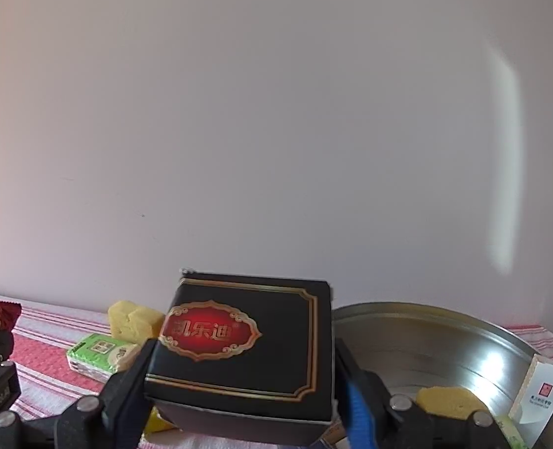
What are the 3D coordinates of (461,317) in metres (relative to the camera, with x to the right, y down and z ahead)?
(0.217, 0.097, 0.290)

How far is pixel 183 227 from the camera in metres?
0.354

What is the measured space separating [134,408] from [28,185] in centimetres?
43.2

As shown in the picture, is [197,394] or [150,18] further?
[150,18]

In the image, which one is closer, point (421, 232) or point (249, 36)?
point (249, 36)

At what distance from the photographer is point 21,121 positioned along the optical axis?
317mm

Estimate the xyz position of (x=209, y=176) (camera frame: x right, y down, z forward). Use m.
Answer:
(-0.078, -0.057, 0.346)

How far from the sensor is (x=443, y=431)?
6.1cm

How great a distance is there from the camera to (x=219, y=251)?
0.360 metres

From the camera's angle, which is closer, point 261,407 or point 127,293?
point 261,407

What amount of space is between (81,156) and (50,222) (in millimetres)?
108

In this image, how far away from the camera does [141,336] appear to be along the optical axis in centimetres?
24.8

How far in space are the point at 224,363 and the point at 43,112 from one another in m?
0.446

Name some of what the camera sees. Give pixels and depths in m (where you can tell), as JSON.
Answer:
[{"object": "white card", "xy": [543, 391]}, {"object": "round metal tin", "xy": [474, 339], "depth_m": 0.277}]

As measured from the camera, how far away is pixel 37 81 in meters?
0.308

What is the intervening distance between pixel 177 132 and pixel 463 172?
1.233 feet

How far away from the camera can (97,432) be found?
0.177 ft

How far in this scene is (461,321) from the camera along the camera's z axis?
0.948 ft
